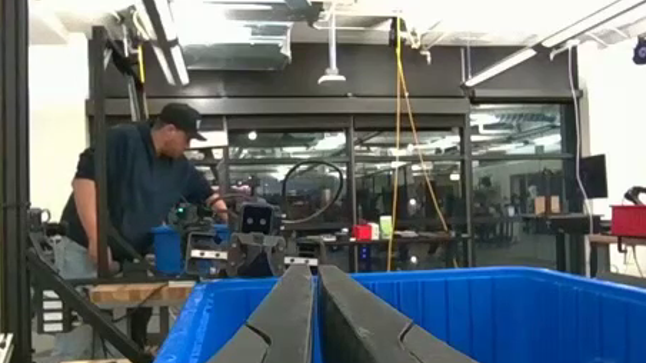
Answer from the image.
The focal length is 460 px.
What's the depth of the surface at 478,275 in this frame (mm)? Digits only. 634
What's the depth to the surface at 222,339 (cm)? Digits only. 54.5
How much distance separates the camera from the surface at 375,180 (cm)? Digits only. 545.7
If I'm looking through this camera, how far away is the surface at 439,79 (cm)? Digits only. 573.9
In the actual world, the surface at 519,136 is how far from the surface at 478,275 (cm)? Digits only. 562.0
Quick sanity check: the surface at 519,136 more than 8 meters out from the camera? No
